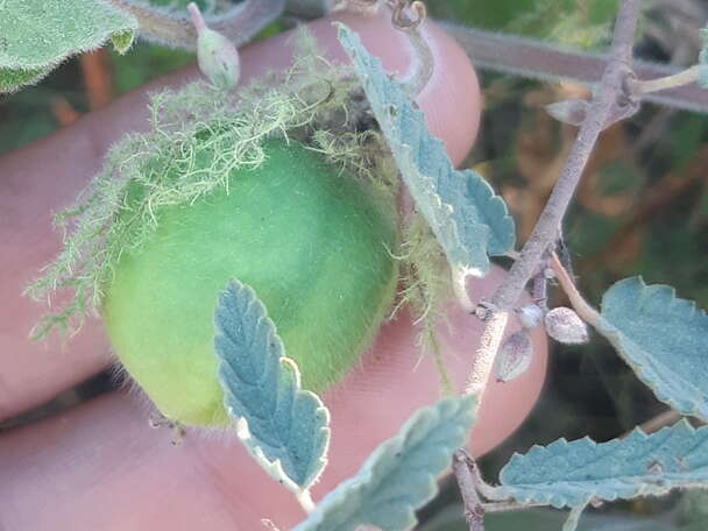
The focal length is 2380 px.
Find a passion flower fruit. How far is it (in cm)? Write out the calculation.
Location: (236, 228)
Opposite edges: (66, 319), (387, 160)
Span in the image = √((387 - 66)² + (319 - 160)²) = 358 px
Real span ≈ 2.8 cm
Distance = focal length × real span / span in the image = 2380 × 2.8 / 358 = 18.6 cm
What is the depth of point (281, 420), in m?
0.157
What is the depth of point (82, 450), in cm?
24.6
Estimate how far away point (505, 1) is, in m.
0.222
